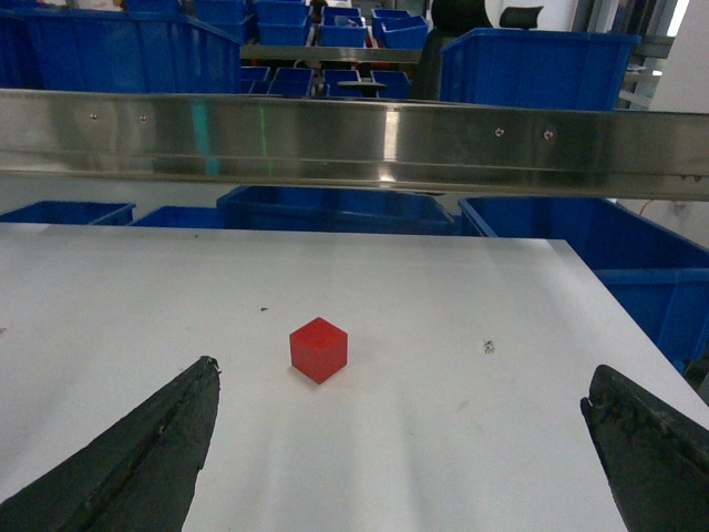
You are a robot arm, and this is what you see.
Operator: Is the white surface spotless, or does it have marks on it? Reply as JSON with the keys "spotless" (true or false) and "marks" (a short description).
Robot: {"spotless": false, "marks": "a few small dark specks and smudges"}
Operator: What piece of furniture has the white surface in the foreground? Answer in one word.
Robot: Table
Operator: Taking depth into account, what's the distance between the point at (184,351) and the spot near (319,349)? No need to be exact. Reply in plain English.
Robot: The 3D distance between the point at (184,351) and the spot near (319,349) comes to 5 in.
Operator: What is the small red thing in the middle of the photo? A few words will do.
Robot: A red block
Operator: Distance of the point at (576,295) relative to the point at (548,225)? No need to be exact. Reply in plain English.
Robot: distance from the point at (548,225) to the point at (576,295) is roughly 26 in
Operator: Taking depth into account, what's the distance between the point at (217,348) and the point at (372,325)? No need to be exact. Reply in plain English.
Robot: As the crow flies, the point at (217,348) to the point at (372,325) is 6 in.
